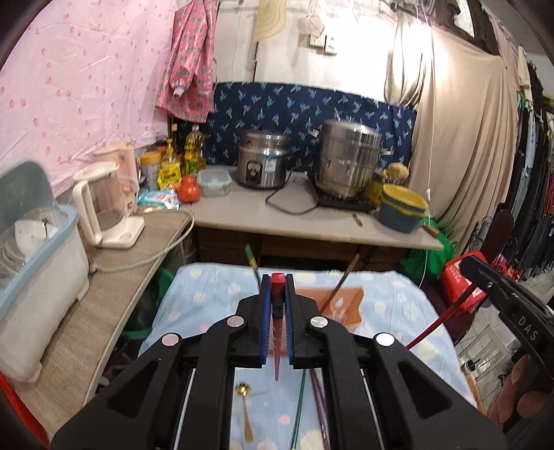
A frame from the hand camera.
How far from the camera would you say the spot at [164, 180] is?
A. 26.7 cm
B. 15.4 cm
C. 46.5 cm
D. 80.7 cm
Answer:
D.
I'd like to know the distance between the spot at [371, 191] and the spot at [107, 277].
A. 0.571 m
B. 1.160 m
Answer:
B.
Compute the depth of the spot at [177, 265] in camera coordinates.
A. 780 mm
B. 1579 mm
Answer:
A.
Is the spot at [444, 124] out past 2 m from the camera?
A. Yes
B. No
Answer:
B.
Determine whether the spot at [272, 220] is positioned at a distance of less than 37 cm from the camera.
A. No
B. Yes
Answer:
A.
